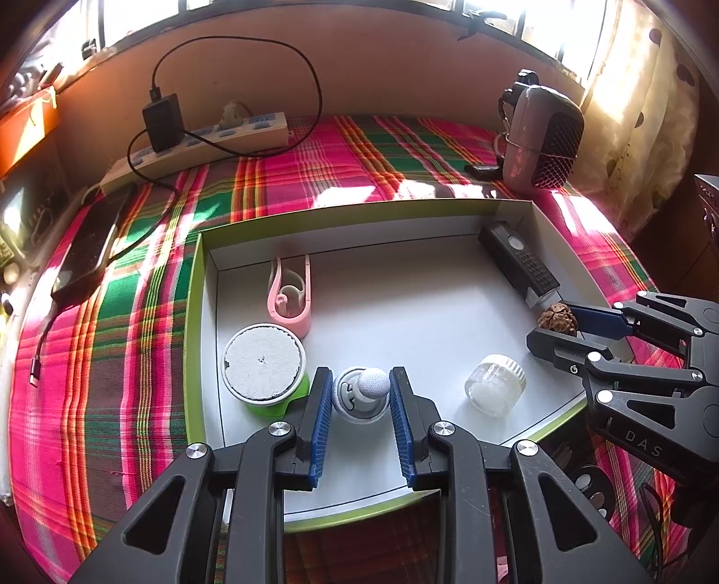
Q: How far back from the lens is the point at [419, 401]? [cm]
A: Approx. 9.3 cm.
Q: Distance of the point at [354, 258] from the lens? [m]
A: Approx. 0.174 m.
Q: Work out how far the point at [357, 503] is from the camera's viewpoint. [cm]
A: Approx. 9.7 cm.
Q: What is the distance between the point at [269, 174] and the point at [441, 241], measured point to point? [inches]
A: Approx. 6.7 in.
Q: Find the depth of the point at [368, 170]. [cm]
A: Approx. 25.0 cm.
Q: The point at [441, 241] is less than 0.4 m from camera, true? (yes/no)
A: Yes.
